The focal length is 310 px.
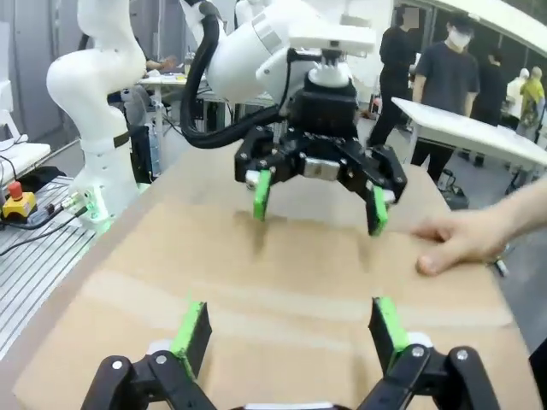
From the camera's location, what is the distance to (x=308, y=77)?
258 millimetres

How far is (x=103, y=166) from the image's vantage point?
27.35 inches

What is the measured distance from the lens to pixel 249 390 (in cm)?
15.0

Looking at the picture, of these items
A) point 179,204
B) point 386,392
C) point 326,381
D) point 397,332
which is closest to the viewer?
point 386,392

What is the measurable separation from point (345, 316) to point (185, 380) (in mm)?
143

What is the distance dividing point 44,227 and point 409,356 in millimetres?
869

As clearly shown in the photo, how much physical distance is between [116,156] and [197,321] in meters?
0.701

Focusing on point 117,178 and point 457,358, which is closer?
point 457,358

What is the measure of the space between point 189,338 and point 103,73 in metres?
0.664

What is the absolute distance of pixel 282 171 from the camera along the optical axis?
0.242 metres

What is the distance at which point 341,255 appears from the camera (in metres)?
0.262

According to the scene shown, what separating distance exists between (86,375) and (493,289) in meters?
0.323

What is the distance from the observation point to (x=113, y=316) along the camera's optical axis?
186 mm

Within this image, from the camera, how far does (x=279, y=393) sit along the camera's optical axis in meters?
0.150

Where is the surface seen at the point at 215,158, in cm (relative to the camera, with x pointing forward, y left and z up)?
(71.8, 12.3, 13.2)

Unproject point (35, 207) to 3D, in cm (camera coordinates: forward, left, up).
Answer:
(72.5, 67.0, 2.1)

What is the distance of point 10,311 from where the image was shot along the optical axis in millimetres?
443

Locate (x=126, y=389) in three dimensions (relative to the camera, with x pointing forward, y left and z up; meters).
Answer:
(0.081, 0.045, -0.056)

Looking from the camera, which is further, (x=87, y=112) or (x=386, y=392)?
(x=87, y=112)

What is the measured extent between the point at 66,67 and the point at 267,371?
64.5 centimetres

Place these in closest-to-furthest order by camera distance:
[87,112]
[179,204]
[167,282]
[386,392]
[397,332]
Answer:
[386,392], [397,332], [167,282], [179,204], [87,112]

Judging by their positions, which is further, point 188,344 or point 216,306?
point 216,306

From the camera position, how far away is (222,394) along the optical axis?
0.483ft
